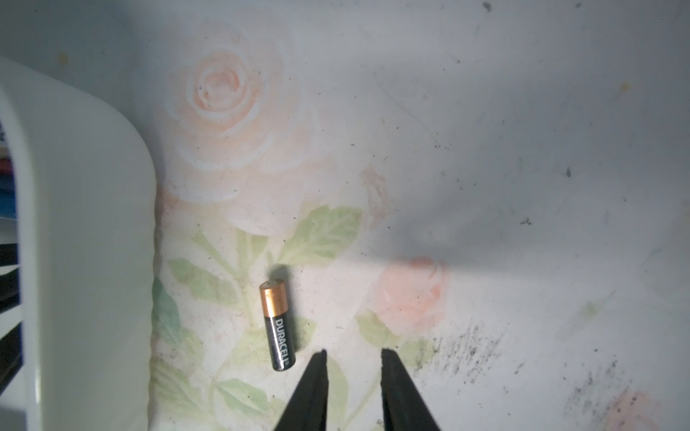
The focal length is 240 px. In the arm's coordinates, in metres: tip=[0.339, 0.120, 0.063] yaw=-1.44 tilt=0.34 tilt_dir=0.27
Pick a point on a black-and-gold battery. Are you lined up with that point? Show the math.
Black-and-gold battery: at (278, 325)
Spot straight below the gripper: (352, 300)
Offset right in the image ≈ -0.040 m
Offset up in the image ≈ -0.009 m
Image right, in the arm's axes = (cos(yaw), sin(yaw)) = (cos(-1.44), sin(-1.44)) = (0.130, -0.991)
Image up, in the arm's axes = (-sin(yaw), cos(yaw)) = (0.991, 0.130)
Move = offset right × image right + offset up × image up = -0.040 × (0.130, -0.991) + (-0.009) × (0.991, 0.130) = (-0.014, 0.038) m
Goal = tip + move = (0.339, 0.120) + (-0.014, 0.038) = (0.325, 0.158) m
Distance to move = √((-0.014)² + 0.038²) = 0.040 m
Lined up (within 0.02 m)? 0.040 ≥ 0.02, so no
